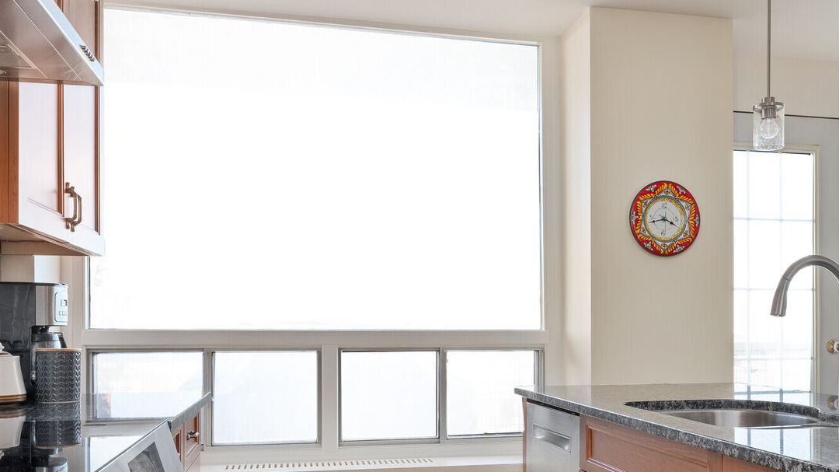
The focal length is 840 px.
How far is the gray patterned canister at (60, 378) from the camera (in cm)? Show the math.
Opposite edges: (57, 348), (57, 402)
Real size ≈ 14.9 cm
Size in the image = 402 - 348 = 54 px
Distance = focal length · real size / size in the image = 840 · 14.9 / 54 = 231.8 cm
